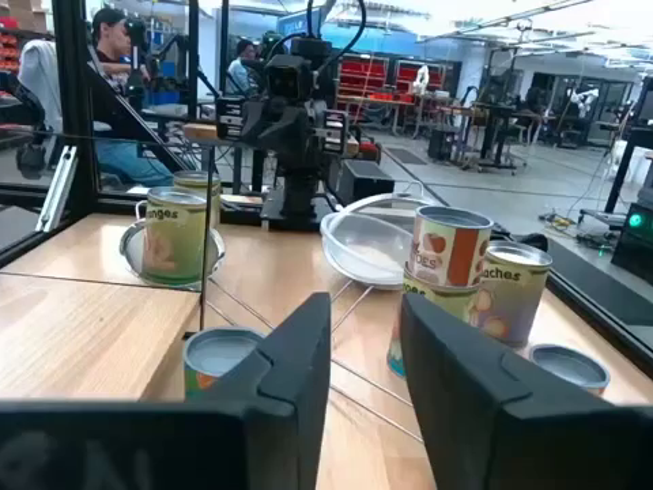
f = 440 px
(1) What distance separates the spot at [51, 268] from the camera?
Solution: 53.1 cm.
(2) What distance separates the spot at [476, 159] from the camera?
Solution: 539.6 cm.
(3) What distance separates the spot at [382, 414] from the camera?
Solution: 35.1 cm.
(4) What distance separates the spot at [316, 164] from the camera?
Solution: 72.3 cm.
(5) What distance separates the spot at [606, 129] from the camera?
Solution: 497.8 cm.
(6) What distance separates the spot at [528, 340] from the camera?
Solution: 48.6 cm.
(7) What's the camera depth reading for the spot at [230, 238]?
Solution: 70.1 cm.
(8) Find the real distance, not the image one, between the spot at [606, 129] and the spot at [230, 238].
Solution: 557.7 cm.
